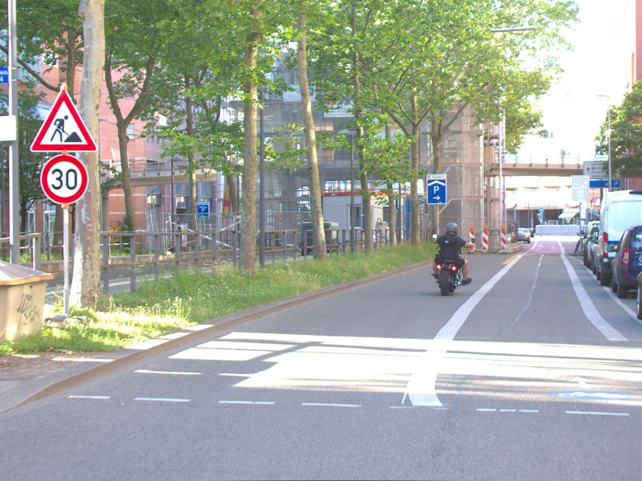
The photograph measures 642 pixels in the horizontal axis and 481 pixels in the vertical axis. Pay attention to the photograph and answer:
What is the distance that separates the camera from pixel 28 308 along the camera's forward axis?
1473 cm

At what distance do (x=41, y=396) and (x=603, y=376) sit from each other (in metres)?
5.90

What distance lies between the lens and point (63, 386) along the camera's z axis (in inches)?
480

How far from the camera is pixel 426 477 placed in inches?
331

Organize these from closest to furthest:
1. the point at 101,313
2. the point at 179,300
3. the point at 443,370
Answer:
1. the point at 443,370
2. the point at 101,313
3. the point at 179,300

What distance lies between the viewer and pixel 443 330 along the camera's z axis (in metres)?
20.2

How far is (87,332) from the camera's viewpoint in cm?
1598

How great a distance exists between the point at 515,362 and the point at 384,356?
1523 mm

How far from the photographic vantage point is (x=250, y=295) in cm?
2402

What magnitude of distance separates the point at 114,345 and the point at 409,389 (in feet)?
13.5

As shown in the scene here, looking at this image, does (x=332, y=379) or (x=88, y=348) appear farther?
(x=88, y=348)

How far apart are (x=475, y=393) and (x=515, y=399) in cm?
55

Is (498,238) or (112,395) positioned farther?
(498,238)

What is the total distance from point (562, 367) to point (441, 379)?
208 cm

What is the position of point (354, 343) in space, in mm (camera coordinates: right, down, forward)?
(433, 1323, 17706)

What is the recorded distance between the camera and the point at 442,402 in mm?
11908

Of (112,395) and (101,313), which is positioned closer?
(112,395)

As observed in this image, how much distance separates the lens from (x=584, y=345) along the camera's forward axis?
59.1 ft

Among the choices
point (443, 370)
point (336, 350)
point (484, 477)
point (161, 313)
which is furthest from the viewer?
point (161, 313)

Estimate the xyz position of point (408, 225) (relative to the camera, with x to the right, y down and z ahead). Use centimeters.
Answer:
(432, -74, 6785)

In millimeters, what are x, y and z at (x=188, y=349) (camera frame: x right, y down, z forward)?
(-1608, 1315, 16700)

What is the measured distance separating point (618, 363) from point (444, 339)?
11.1ft

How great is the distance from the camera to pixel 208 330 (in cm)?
1829
